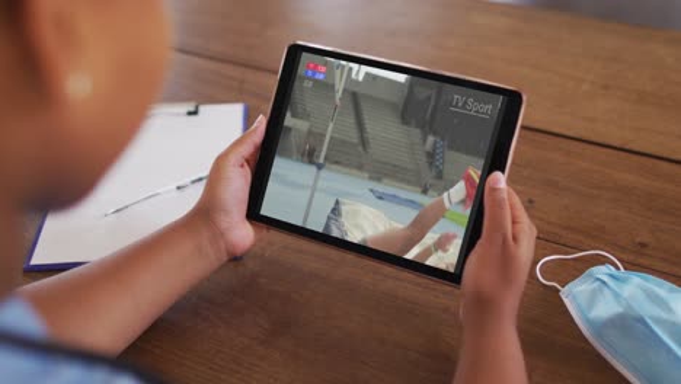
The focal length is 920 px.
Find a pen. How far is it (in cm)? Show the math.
Position in the image: (159, 192)
Edge pixels: (105, 214), (207, 175)
Apparent size = sqrt((207 - 105)^2 + (214 - 175)^2) = 109 px
Physical size ≈ 12.5 cm
Distance from the camera = focal length * physical size / apparent size = 920 * 12.5 / 109 = 105.5 cm
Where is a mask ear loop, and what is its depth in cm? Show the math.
Position in the image: (571, 256)
Edge pixels: (534, 272), (614, 256)
Apparent size = sqrt((614 - 534)^2 + (272 - 256)^2) = 82 px
Physical size ≈ 8.4 cm
Distance from the camera = focal length * physical size / apparent size = 920 * 8.4 / 82 = 94.2 cm
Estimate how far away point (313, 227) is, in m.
0.955
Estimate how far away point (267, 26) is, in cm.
125.5
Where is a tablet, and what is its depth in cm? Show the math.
Position in the image: (381, 156)
Edge pixels: (265, 138), (507, 170)
Apparent size = sqrt((507 - 265)^2 + (170 - 138)^2) = 244 px
Physical size ≈ 25.1 cm
Distance from the camera = focal length * physical size / apparent size = 920 * 25.1 / 244 = 94.6 cm
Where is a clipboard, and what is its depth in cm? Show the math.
Position in the image: (134, 179)
Edge pixels: (24, 269), (242, 104)
Apparent size = sqrt((242 - 24)^2 + (269 - 104)^2) = 273 px
Physical size ≈ 31.6 cm
Distance from the camera = focal length * physical size / apparent size = 920 * 31.6 / 273 = 106.5 cm
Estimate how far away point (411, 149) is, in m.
0.938
